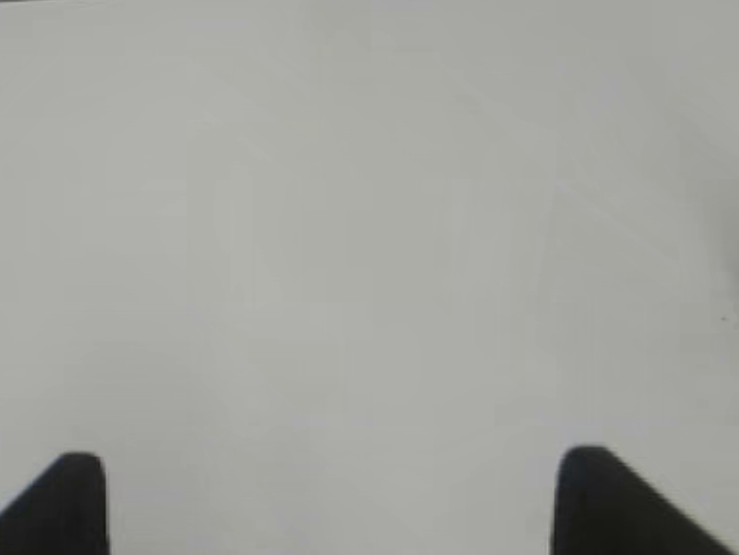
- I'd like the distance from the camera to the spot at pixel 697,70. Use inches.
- approximately 26.0 in
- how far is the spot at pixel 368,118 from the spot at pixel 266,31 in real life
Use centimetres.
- approximately 12.7 cm
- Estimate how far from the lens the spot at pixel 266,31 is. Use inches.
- approximately 26.8 in
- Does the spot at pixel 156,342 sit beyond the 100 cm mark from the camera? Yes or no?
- no
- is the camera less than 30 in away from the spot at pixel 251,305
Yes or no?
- yes
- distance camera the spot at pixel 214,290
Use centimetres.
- approximately 50.3 cm
